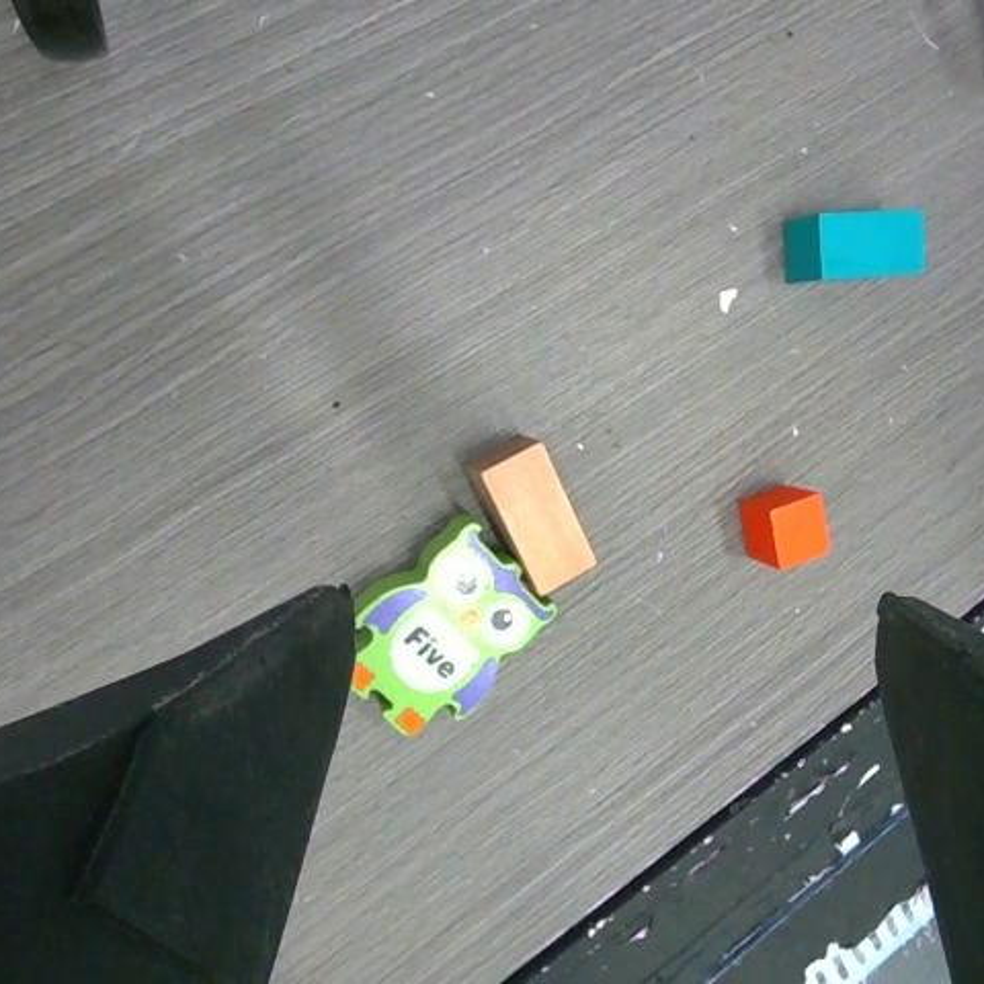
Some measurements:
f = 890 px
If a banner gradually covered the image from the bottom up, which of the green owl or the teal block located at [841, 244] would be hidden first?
The green owl
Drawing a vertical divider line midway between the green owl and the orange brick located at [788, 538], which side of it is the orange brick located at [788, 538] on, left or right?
Right
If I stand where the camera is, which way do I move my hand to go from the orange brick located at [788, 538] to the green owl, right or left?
Left
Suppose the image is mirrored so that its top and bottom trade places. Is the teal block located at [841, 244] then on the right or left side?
Right
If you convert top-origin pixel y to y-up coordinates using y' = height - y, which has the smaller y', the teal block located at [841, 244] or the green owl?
The green owl
